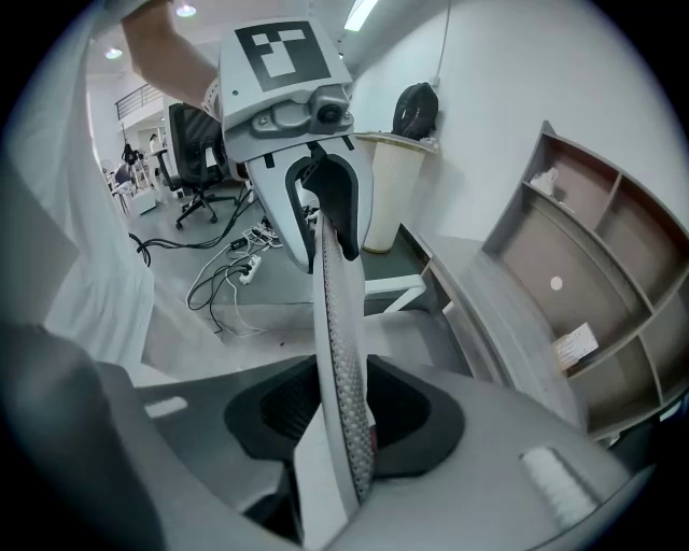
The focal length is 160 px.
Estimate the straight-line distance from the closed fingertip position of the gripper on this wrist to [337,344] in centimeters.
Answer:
1.6

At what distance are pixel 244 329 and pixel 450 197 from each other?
1.518 meters

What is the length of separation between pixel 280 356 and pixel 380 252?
96.0 centimetres

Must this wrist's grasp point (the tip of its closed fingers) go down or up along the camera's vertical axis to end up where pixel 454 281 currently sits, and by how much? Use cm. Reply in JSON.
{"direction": "up", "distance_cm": 3.6}

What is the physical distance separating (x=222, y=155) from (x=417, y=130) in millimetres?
1650

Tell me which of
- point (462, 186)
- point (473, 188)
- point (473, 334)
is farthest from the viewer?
point (462, 186)

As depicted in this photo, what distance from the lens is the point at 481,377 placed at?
56.7 cm

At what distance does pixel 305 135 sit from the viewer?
0.333ft

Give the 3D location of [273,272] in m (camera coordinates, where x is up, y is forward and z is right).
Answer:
(0.016, 0.908, -0.409)

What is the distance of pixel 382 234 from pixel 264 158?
1.059m

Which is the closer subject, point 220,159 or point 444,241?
point 444,241

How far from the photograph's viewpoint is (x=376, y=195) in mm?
954

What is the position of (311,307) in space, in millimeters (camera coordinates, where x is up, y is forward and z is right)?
(-165, 829, -168)

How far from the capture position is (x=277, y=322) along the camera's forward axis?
872mm

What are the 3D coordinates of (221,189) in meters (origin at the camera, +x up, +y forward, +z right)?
(1.116, 1.681, -1.598)

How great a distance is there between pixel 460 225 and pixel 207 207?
2.064m

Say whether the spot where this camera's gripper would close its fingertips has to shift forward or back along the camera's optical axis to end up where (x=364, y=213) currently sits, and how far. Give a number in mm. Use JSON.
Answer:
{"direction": "forward", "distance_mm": 29}

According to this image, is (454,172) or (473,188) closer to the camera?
(473,188)

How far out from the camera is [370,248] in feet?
3.828

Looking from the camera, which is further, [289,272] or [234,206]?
[234,206]

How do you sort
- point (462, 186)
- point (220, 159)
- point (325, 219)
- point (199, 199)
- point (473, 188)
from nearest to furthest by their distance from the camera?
1. point (325, 219)
2. point (473, 188)
3. point (462, 186)
4. point (220, 159)
5. point (199, 199)

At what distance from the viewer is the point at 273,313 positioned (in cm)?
81.4

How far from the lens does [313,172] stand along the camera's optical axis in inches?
5.91

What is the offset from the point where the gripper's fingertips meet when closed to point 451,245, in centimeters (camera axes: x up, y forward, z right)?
(16.7, 45.0, 42.1)

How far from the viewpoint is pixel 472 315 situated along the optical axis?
1.229 feet

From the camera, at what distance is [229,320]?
793mm

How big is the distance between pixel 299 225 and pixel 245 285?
861 millimetres
